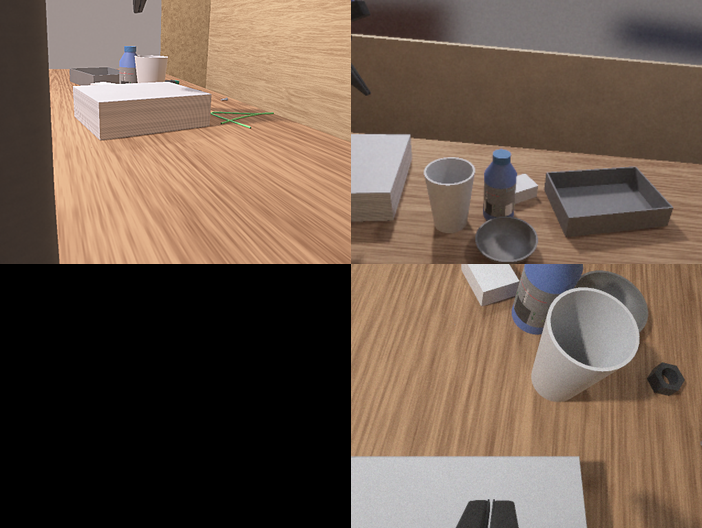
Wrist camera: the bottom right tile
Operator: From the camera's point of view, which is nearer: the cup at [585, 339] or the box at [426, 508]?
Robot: The box, I think.
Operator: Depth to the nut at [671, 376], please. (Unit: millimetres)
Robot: It's about 379 mm away.
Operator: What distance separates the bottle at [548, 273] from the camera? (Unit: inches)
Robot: Roughly 11.1 in.
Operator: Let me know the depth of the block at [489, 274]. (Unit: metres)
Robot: Maybe 0.352 m.
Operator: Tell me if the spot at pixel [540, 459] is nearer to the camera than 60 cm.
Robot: Yes.
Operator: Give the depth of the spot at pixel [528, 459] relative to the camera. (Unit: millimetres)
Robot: 255 mm.
